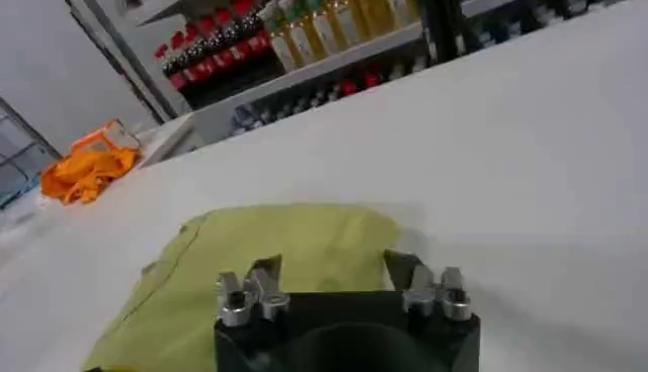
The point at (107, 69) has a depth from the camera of 192 centimetres.
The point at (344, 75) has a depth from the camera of 115 centimetres.
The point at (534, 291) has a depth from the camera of 19 centimetres.
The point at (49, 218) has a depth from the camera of 77 centimetres.
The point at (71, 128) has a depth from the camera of 229 centimetres.
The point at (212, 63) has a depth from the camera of 109 centimetres.
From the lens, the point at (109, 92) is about 202 centimetres away.
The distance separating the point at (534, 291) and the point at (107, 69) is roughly 235 centimetres.
